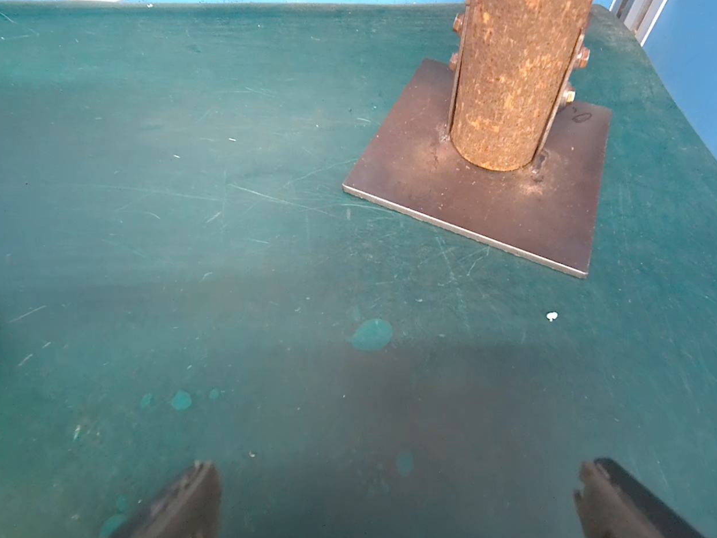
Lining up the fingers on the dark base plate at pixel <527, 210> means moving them 8 centimeters right and 1 centimeter up.
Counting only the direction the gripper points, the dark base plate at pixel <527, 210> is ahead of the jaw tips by 17 centimeters.
